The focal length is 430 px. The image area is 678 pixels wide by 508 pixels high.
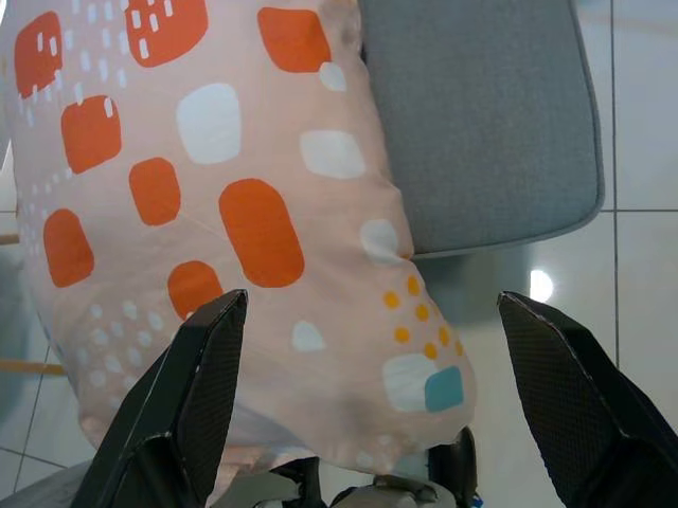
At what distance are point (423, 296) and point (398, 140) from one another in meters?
0.144

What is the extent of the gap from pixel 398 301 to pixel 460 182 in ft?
0.429

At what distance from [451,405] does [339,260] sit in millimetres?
140

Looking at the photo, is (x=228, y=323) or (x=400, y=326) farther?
(x=400, y=326)

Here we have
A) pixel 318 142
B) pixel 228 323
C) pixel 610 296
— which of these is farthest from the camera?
pixel 610 296

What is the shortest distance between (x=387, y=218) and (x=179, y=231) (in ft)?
0.459

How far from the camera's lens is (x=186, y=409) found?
7.0cm

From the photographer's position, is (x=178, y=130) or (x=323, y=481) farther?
(x=323, y=481)

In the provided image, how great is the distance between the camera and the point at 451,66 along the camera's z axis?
0.377 metres

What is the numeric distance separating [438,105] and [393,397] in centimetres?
24.4

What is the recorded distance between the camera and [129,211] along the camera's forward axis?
29.8 cm

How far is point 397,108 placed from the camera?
376 millimetres

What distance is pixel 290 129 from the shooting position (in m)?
0.281

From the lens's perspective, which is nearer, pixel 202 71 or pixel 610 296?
pixel 202 71

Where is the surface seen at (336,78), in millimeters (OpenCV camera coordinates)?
(-4, -119, 302)

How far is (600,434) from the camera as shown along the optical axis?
0.071 metres

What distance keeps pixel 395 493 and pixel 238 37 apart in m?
0.444

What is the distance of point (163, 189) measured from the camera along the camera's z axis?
0.290 meters

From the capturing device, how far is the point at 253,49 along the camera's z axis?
293 millimetres

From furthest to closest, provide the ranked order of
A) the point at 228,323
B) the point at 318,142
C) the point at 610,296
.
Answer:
the point at 610,296 → the point at 318,142 → the point at 228,323

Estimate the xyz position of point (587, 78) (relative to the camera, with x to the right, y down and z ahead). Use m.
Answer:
(0.195, -0.134, 0.339)

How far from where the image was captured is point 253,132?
281mm

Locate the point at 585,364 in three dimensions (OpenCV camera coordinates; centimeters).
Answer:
(4.4, 2.1, 7.8)
